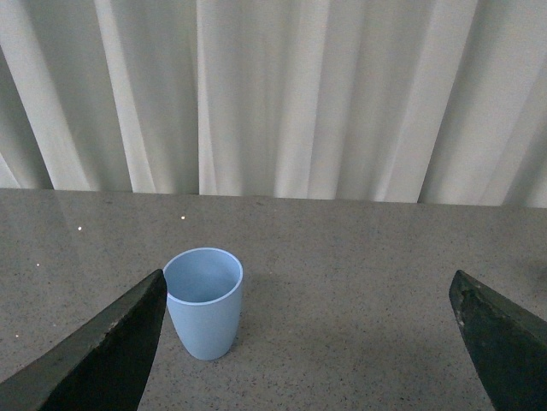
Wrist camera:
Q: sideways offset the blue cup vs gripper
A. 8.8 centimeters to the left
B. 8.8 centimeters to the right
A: A.
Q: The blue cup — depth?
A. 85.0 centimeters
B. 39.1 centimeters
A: B.
